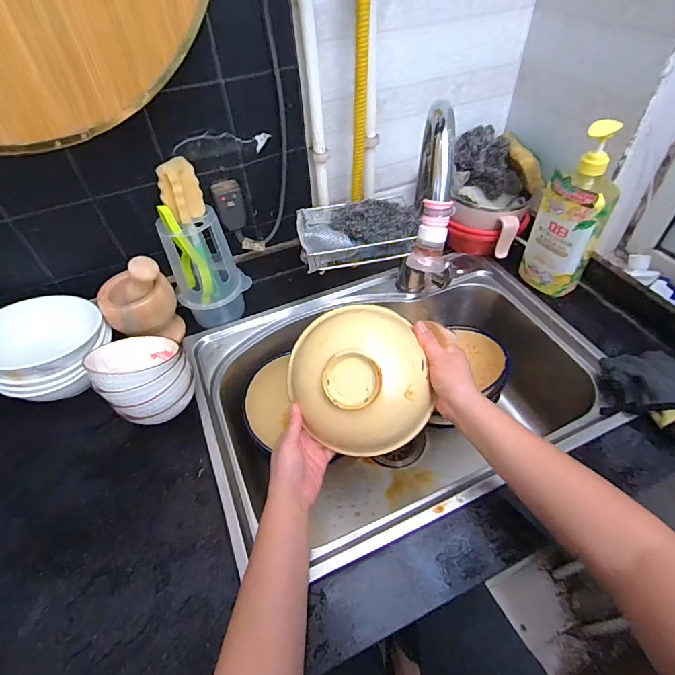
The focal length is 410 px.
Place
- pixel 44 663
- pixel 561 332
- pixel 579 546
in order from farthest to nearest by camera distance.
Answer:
1. pixel 561 332
2. pixel 44 663
3. pixel 579 546

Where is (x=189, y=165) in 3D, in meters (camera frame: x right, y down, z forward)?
(-0.205, -0.239, 0.566)

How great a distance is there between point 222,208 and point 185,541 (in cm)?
46.3

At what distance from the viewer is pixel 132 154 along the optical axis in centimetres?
56.8

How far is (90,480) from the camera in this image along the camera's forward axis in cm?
53.5

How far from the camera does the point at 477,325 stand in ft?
2.522

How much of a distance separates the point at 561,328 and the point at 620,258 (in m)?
0.239

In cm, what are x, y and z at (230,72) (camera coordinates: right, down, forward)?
(-14.5, -35.8, 55.4)

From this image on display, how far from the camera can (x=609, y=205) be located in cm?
58.2

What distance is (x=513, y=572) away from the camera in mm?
1031

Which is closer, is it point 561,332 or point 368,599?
point 368,599

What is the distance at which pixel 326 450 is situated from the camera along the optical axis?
538 millimetres

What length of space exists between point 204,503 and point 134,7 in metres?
0.532

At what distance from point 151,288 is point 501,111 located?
702mm

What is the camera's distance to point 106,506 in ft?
1.670

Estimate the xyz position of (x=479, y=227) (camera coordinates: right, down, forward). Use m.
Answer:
(0.252, -0.196, 0.727)

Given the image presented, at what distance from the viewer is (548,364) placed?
2.224ft

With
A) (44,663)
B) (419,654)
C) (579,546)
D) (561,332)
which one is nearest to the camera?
(579,546)

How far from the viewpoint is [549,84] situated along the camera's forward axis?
27.01 inches

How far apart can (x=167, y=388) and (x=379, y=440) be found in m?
0.280

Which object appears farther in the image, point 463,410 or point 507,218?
point 507,218

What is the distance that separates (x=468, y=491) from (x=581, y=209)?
1.415 feet
